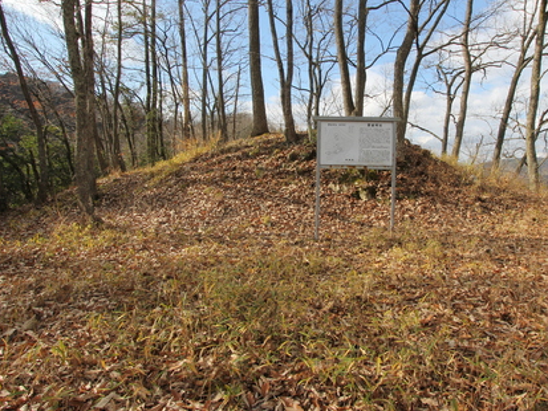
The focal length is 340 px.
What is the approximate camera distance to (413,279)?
13.3 ft

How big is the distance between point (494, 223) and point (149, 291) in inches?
245

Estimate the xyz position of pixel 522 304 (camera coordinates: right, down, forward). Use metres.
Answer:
(2.56, 1.01, 3.24)

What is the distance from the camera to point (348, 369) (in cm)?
250

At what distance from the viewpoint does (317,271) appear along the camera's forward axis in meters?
4.51

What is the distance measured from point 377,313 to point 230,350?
1.45 m

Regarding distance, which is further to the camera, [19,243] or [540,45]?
[540,45]

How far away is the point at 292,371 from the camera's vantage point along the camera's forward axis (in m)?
2.60

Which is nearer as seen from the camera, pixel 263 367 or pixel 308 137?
pixel 263 367

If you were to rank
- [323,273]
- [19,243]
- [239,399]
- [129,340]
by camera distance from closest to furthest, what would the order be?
[239,399], [129,340], [323,273], [19,243]

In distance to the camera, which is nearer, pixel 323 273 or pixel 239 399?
pixel 239 399

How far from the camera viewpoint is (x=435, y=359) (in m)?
2.52

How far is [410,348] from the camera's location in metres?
2.69

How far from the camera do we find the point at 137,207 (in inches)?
342

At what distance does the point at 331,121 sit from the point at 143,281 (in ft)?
12.0

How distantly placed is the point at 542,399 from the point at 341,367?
1304 mm

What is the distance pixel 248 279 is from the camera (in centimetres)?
424

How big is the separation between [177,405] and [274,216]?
4.87 meters

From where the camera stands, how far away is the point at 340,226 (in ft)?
21.6

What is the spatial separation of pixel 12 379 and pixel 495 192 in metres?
9.13

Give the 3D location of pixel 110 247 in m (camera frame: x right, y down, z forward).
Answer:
(-2.55, 0.64, 5.93)

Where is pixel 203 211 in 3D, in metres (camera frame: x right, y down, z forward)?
(-1.46, 0.10, 7.71)

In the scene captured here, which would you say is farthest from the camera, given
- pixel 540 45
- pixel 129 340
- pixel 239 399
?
pixel 540 45
